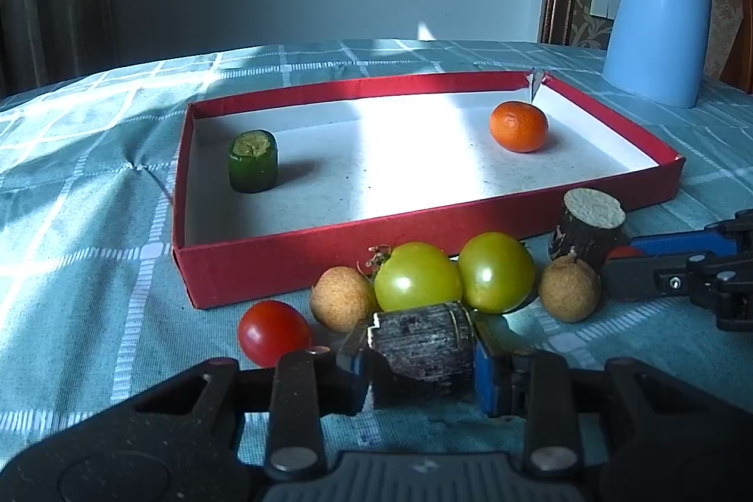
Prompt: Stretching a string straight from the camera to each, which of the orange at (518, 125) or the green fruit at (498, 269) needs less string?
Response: the green fruit

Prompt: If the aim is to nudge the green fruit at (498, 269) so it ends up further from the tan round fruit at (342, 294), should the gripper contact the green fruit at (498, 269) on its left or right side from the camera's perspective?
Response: left

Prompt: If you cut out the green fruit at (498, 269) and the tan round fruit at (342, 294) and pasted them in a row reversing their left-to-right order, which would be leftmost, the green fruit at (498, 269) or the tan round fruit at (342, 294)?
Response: the green fruit

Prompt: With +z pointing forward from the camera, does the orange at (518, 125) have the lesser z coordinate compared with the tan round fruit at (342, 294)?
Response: no

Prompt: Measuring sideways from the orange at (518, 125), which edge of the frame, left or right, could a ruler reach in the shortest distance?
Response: right

